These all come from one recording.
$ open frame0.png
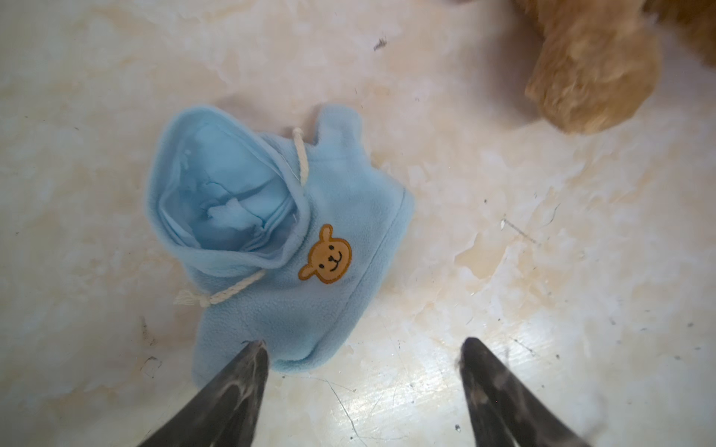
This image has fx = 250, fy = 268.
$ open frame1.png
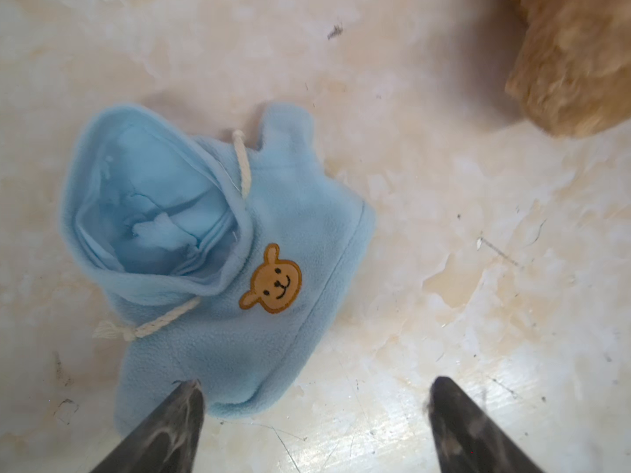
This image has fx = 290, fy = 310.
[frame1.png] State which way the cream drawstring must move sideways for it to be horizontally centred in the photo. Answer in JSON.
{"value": "right"}

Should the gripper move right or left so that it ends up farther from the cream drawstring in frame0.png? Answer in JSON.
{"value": "right"}

